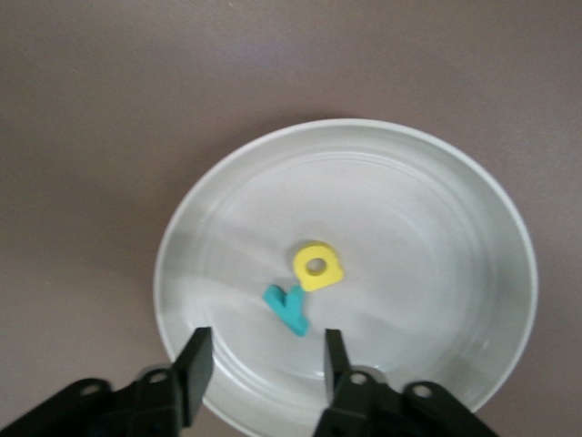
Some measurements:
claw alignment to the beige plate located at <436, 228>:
Right by 0.089 metres, up by 0.052 metres.
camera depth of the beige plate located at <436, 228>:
0.189 metres.
